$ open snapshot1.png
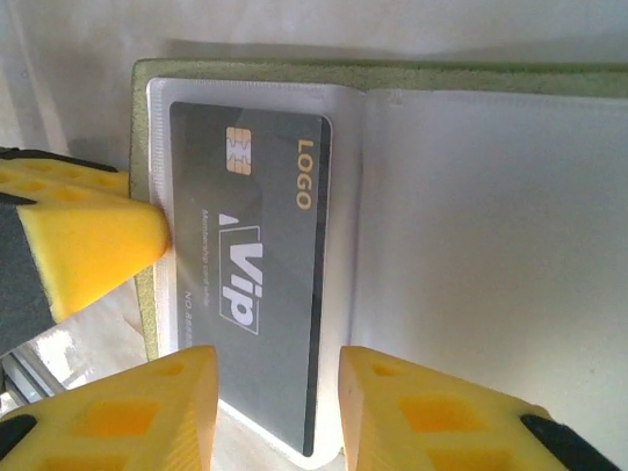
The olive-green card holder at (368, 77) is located 65 millimeters from the end effector's fingertips.
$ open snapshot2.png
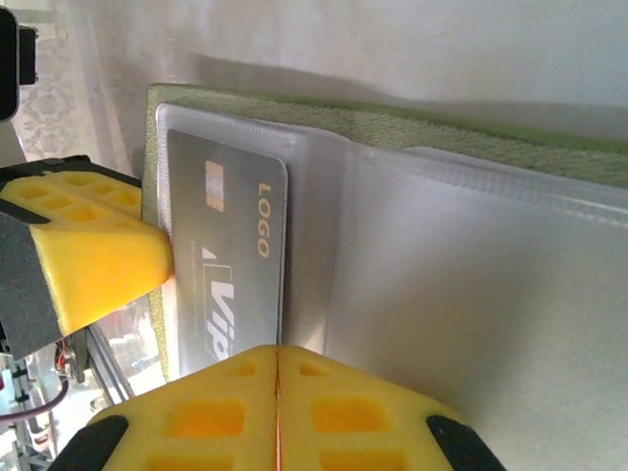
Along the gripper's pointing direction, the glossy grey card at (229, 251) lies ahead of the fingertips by 30 millimeters.
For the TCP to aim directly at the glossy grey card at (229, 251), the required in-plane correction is 12 millimeters to the left and 10 millimeters up.
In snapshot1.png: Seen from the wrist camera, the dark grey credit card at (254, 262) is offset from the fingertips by 6 millimeters to the left.
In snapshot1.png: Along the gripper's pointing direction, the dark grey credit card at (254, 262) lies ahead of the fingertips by 30 millimeters.
